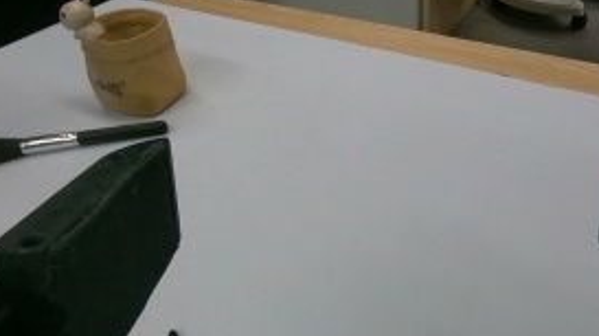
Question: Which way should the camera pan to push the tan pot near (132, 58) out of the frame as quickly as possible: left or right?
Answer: right

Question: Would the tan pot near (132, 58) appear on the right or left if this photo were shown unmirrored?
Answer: left

